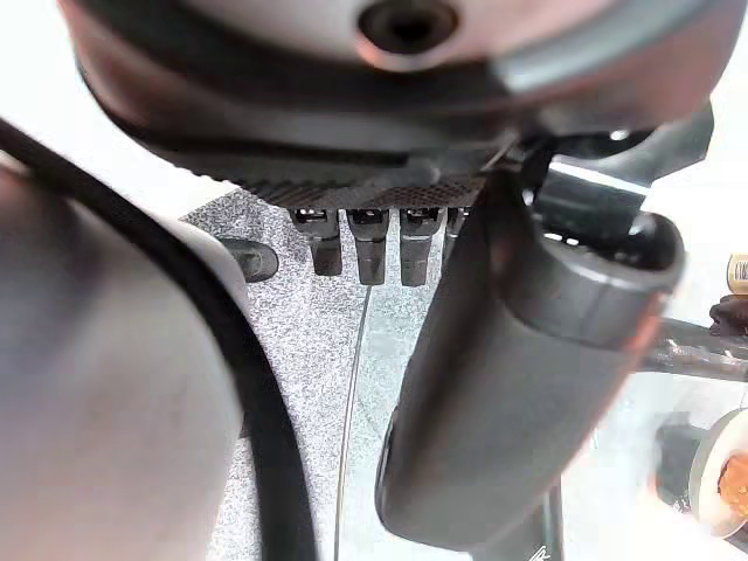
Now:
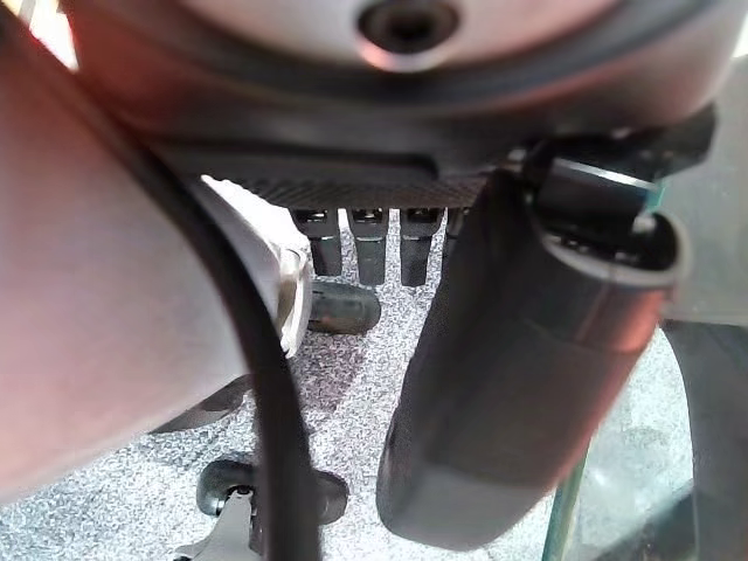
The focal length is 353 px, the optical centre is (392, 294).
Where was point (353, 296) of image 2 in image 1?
[256, 251]
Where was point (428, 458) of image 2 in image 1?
on the gripper
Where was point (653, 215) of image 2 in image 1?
on the gripper
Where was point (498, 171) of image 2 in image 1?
on the gripper
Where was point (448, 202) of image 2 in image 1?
on the gripper
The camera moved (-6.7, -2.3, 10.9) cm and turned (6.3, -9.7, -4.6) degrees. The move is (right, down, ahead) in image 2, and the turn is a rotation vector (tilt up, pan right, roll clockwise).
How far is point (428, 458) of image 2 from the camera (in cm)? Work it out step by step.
In image 1: it moves with the camera, so can't triangulate
Estimated depth ≈ 8.3 cm
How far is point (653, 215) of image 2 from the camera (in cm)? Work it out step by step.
In image 1: it moves with the camera, so can't triangulate
Estimated depth ≈ 6.2 cm
